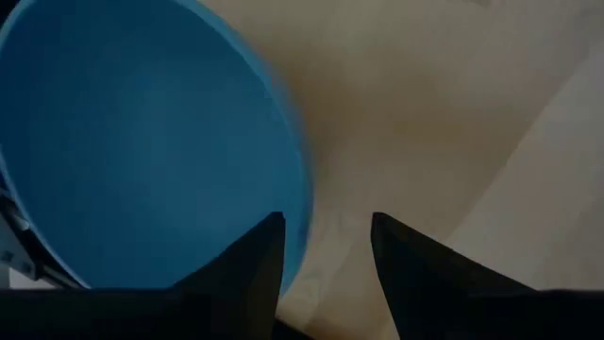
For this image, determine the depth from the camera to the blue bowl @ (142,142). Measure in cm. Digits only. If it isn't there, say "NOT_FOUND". 16.9
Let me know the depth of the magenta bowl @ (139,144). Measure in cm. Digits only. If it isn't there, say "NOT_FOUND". NOT_FOUND
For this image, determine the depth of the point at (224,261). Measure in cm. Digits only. 6.8
